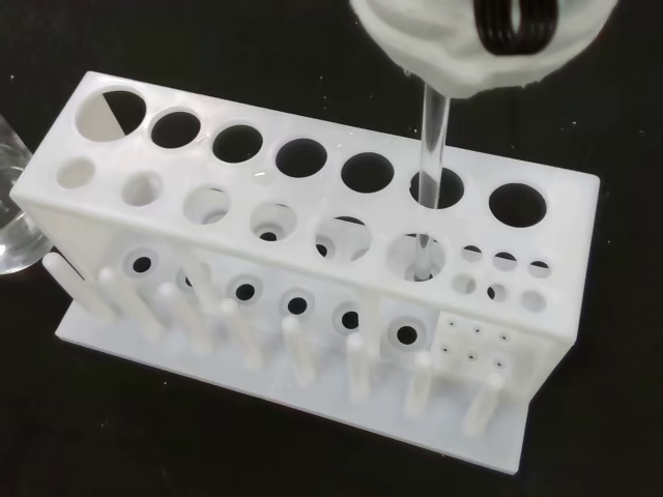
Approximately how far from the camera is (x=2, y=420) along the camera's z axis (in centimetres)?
30.7

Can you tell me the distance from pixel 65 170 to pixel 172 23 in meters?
0.204

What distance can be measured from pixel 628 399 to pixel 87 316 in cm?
26.7

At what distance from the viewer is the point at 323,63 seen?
1.341ft

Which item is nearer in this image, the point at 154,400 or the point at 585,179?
the point at 585,179

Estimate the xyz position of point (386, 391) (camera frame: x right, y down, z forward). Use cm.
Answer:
(2.5, 6.8, 30.0)

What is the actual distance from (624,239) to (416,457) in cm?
16.0

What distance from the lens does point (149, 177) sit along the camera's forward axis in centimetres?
26.4

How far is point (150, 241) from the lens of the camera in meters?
0.346

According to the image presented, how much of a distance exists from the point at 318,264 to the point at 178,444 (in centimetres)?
12.3

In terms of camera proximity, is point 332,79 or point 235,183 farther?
point 332,79

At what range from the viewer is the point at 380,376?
0.995 ft

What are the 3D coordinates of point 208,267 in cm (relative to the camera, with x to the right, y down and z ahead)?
(-6.7, 1.0, 33.6)

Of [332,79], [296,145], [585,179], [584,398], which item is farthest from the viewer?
[332,79]

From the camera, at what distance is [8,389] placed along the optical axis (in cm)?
31.4

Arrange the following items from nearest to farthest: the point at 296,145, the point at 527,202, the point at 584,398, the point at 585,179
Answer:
the point at 585,179, the point at 296,145, the point at 584,398, the point at 527,202

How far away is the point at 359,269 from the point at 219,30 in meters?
0.260

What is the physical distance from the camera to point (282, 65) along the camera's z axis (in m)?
0.410

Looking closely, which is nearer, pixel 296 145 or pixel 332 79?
pixel 296 145

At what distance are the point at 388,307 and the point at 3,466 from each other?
197 millimetres

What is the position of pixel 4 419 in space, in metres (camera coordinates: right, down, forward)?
(-0.159, 0.082, 0.307)

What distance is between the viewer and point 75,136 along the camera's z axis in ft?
0.903

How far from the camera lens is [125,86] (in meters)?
0.286
